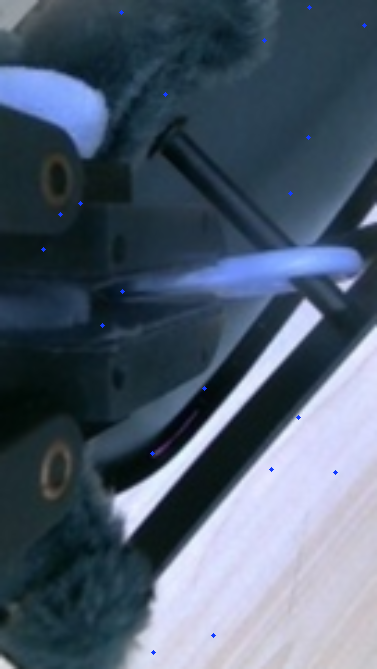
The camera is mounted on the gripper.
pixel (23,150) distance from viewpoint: 65 mm.
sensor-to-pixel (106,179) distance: 84 mm.
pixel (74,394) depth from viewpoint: 79 mm.
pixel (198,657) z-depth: 301 mm.
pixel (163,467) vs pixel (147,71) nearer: Pixel (147,71).
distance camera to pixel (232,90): 289 mm.
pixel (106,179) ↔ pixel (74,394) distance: 26 mm.
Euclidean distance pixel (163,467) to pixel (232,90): 161 mm.
